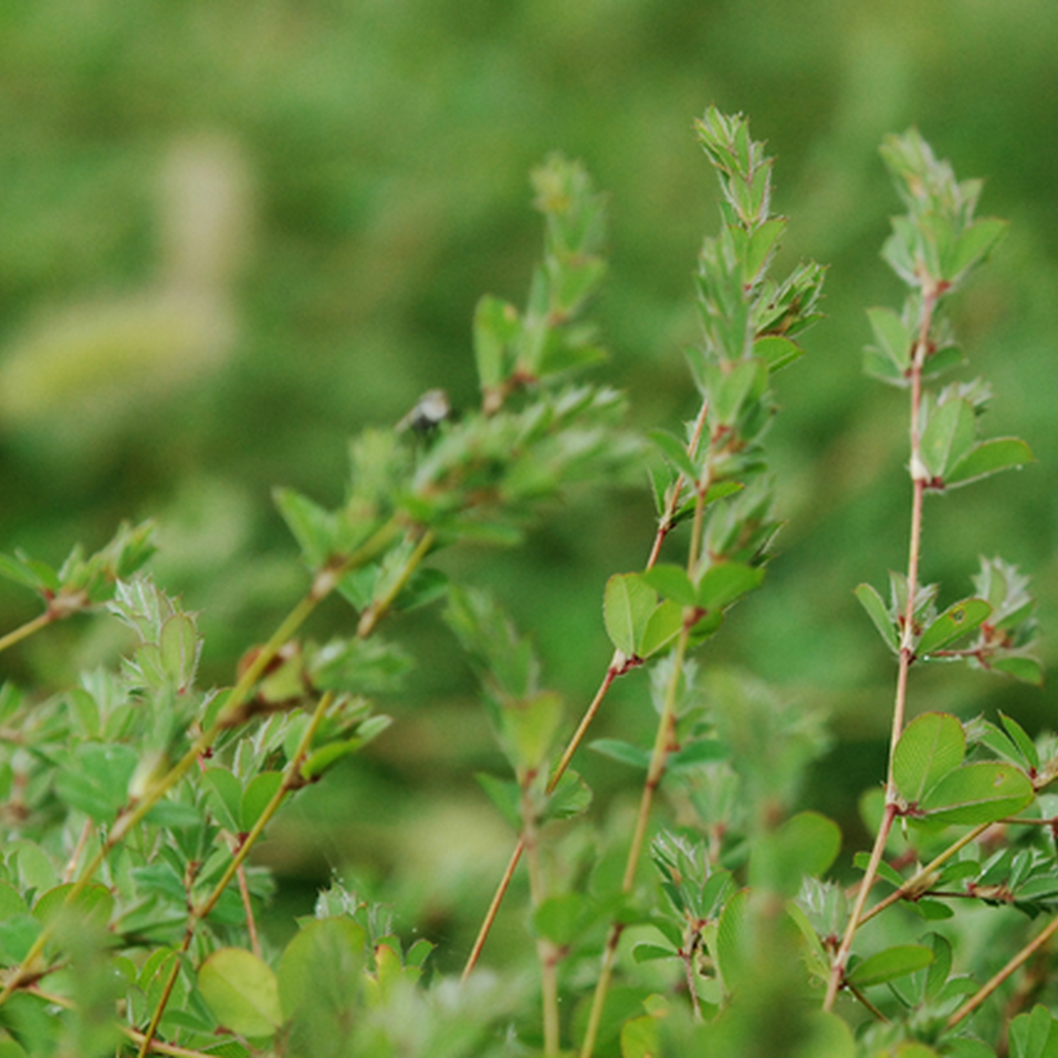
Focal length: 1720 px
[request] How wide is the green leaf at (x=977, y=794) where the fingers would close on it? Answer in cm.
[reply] Best guess: 0.8 cm.
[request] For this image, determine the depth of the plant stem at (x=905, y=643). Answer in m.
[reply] I'd say 0.230 m.
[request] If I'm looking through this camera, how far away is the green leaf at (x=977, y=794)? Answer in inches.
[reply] The green leaf at (x=977, y=794) sits about 8.5 in away.
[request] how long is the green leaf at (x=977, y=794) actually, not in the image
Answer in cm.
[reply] I'd put the green leaf at (x=977, y=794) at 1.4 cm.
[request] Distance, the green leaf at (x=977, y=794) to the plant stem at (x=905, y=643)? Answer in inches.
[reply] Just about 0.9 in.
